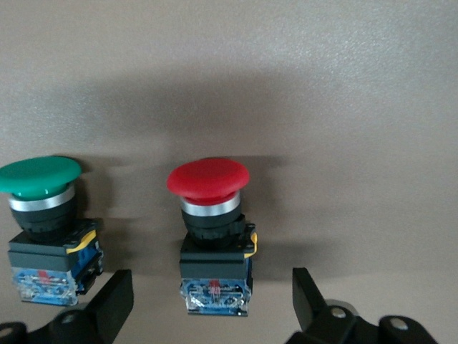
### To crop this photo so the red button at (x=207, y=182) stays in but the green button at (x=37, y=178) is cut off, which side should I trim from, right or left?
A: left
B: right
A

### A horizontal scan of the image sees the red button at (x=207, y=182) before the green button at (x=37, y=178). At which edge, right or left, does the scan finish?
A: left
B: right
A

